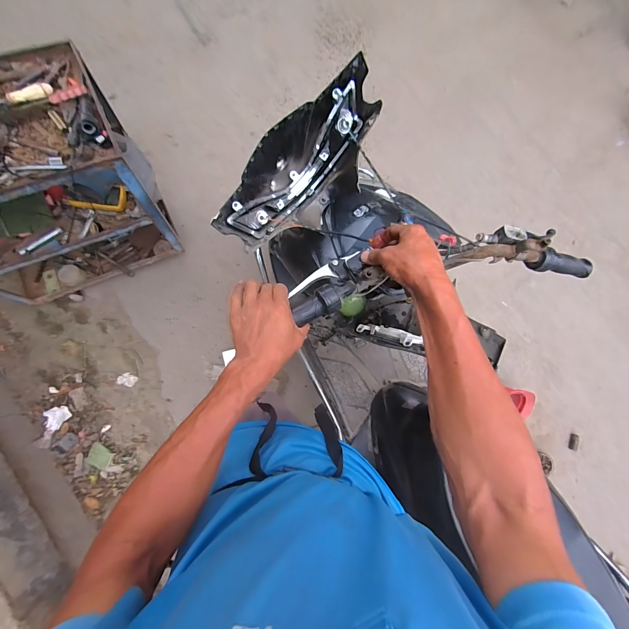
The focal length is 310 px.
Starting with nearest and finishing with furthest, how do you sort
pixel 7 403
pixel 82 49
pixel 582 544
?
pixel 582 544
pixel 7 403
pixel 82 49

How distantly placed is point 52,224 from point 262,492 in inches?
47.65

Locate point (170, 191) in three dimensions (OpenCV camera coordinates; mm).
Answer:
(-734, -629, 1583)

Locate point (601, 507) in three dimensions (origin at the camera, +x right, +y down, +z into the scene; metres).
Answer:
(1.396, 0.937, 1.507)

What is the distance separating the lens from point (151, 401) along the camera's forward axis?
1413mm

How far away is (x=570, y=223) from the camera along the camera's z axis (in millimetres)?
1726

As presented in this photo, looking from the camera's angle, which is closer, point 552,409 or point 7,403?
point 7,403

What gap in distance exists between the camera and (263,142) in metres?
0.676

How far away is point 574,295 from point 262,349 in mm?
1891

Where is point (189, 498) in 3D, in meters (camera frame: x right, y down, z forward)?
(-0.139, 0.204, 0.344)

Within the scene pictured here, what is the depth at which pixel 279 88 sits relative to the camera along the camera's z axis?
169.8 centimetres

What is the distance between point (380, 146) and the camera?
5.224 ft

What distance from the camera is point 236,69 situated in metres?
1.703

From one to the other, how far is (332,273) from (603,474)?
1.903 metres

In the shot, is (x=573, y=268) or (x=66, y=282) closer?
(x=573, y=268)

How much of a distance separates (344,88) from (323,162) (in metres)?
0.155

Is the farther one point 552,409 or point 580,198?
point 580,198

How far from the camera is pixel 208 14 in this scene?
1.712 metres

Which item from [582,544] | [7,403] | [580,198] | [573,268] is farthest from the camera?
[580,198]

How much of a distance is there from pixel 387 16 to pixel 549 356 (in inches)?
81.42

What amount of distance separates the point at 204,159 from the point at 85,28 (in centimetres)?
76.6

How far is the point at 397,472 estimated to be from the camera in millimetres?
874

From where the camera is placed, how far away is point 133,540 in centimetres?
30.3
